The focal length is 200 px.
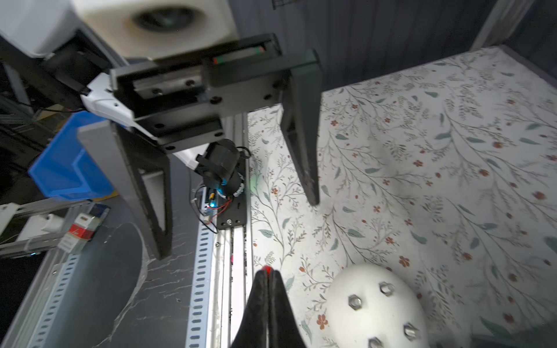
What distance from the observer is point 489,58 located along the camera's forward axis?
50.9 centimetres

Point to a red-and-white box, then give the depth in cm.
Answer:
(81, 230), 50.5 cm

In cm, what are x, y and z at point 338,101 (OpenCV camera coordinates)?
(19.7, -18.6, 56.3)

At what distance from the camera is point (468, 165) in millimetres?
390

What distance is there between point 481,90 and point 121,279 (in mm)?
940

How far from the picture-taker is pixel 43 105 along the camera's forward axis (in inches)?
11.73

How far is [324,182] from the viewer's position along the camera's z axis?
1.464ft

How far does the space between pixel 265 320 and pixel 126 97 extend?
0.404 ft

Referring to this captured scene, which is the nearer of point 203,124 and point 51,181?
point 203,124

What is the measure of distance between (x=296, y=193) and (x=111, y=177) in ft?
1.256

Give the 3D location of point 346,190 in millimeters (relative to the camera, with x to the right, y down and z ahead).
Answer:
(166, 40, 424)

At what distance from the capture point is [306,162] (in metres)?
0.126

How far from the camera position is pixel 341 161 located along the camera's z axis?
1.518ft

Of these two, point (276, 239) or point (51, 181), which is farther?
point (51, 181)

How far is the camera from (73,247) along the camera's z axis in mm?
489

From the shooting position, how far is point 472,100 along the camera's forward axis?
18.09 inches

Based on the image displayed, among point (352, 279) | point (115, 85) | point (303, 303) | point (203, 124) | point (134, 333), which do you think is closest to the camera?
point (115, 85)

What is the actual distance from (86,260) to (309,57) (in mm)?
678
